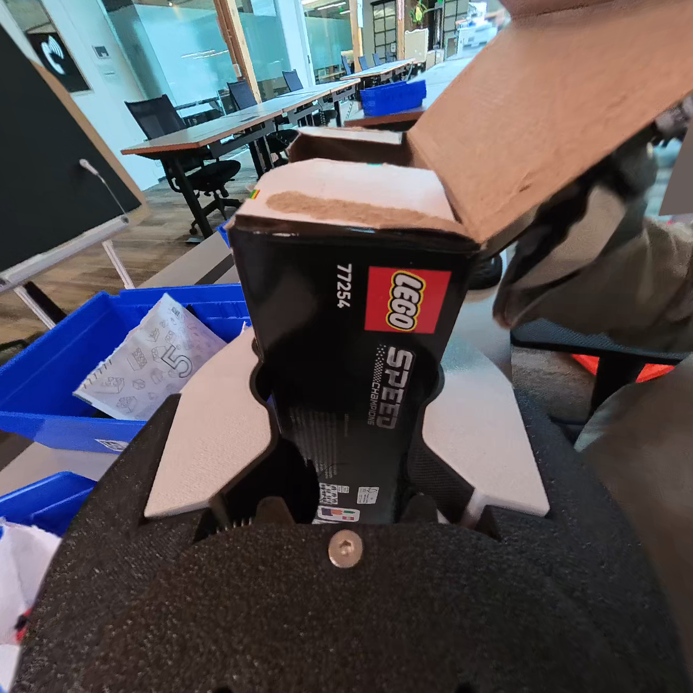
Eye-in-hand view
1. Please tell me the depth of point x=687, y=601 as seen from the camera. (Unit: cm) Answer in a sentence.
Seen from the camera, point x=687, y=601 lies at a depth of 21.4 cm.
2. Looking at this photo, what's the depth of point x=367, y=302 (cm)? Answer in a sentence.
Relative to the camera, point x=367, y=302 sits at a depth of 7.8 cm.
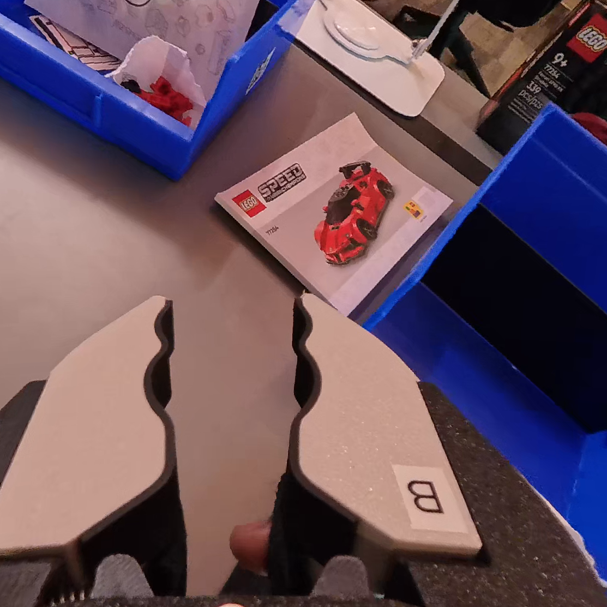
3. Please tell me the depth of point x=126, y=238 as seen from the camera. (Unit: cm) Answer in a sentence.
Seen from the camera, point x=126, y=238 lies at a depth of 27.4 cm.
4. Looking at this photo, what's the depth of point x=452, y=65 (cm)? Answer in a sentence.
Relative to the camera, point x=452, y=65 sits at a depth of 241.4 cm.
